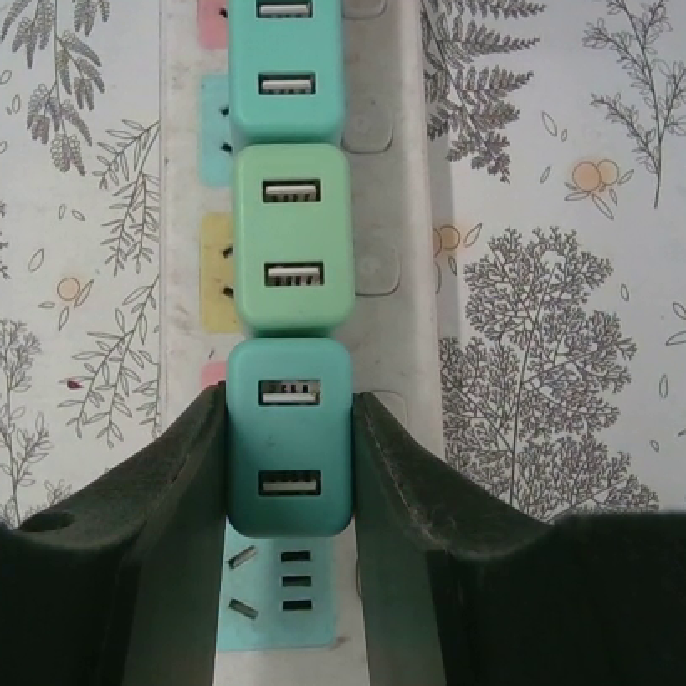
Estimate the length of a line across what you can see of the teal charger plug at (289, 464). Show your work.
Actual size ≈ 3.9 cm
Edges: (289, 340), (289, 536)
Apparent size = 536 − 340 = 196 px
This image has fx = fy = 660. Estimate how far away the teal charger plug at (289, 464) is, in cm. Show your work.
Distance = focal length × actual size / apparent size = 660 × 3.9 / 196 = 13.1 cm
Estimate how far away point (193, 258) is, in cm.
18.4
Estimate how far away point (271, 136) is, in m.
0.144
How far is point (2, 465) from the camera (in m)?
0.205
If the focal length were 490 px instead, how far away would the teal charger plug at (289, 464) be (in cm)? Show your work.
Distance = focal length × actual size / apparent size = 490 × 3.9 / 196 = 9.8 cm
